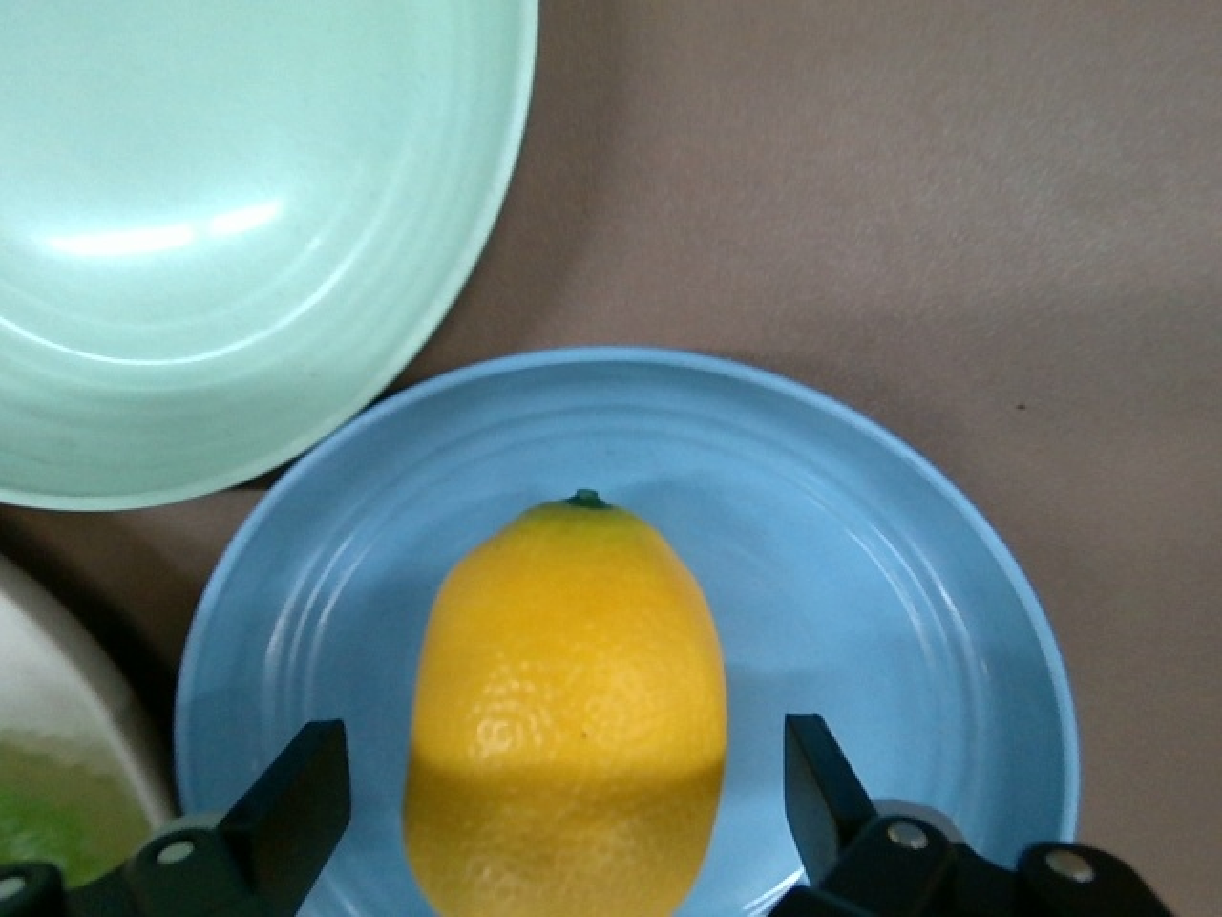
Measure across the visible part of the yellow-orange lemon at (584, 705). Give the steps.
Physical span ~ 5.9 cm
Endpoints: (413, 705), (726, 705)
Span in pixels = 726 - 413 = 313 px
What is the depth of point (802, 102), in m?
0.153
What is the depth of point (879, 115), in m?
0.153
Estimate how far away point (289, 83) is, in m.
0.154
